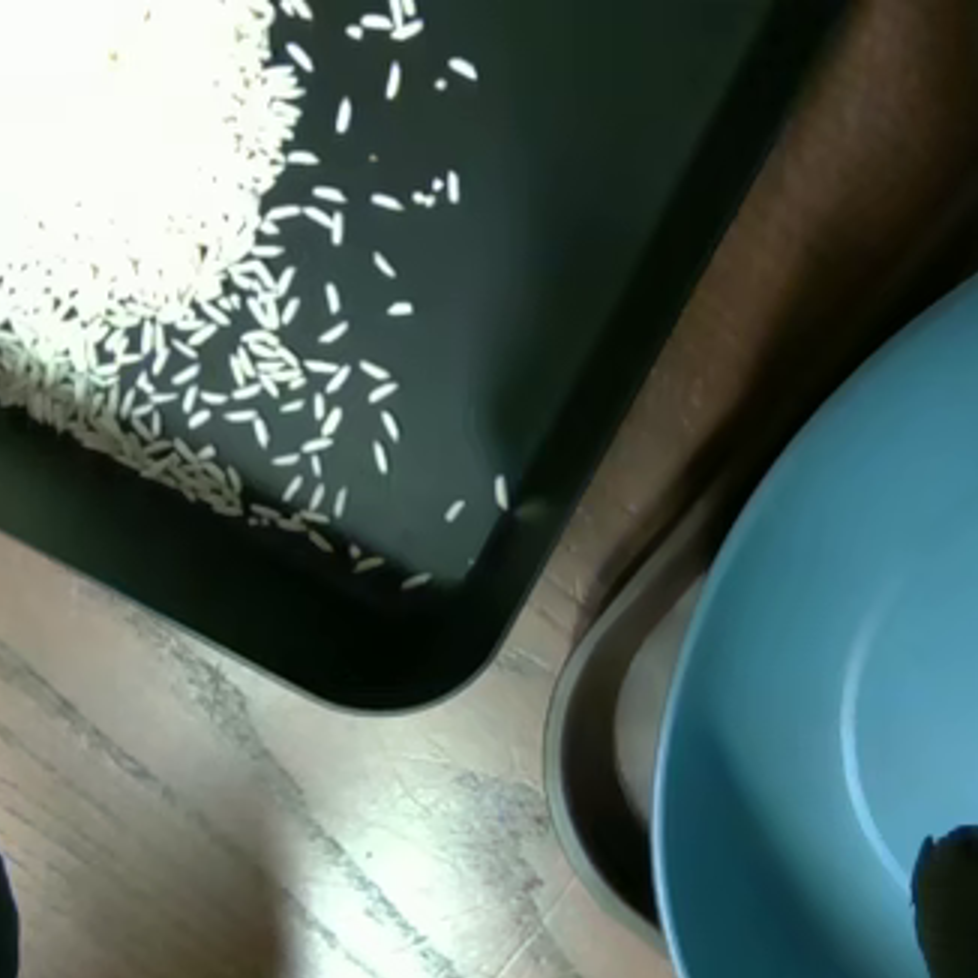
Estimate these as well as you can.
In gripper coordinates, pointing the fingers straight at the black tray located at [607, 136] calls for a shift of 2.9 centimeters right and 6.0 centimeters up.
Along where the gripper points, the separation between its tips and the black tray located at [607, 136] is 12.9 centimeters.
